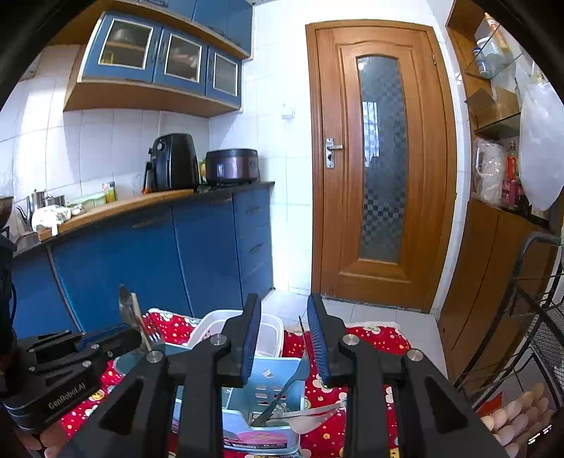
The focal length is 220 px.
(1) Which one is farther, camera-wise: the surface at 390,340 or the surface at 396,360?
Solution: The surface at 390,340.
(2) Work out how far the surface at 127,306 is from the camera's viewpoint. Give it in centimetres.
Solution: 18.6 cm.
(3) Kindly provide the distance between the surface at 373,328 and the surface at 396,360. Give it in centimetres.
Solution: 35.3 cm.
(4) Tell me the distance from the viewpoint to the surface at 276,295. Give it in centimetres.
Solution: 153.9 cm.
